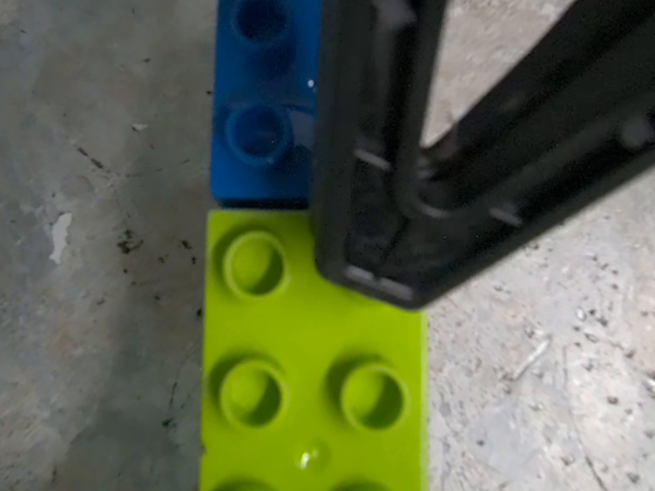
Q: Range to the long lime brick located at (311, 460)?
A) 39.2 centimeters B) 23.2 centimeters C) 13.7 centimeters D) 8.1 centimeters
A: D
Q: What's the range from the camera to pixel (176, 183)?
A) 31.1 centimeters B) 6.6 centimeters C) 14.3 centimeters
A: C
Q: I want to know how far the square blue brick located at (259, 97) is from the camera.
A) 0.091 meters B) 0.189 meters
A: A
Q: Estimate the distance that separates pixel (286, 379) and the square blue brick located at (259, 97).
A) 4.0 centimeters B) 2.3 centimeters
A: A
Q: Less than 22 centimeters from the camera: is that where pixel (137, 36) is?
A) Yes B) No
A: A
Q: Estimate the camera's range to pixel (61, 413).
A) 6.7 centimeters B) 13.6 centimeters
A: B
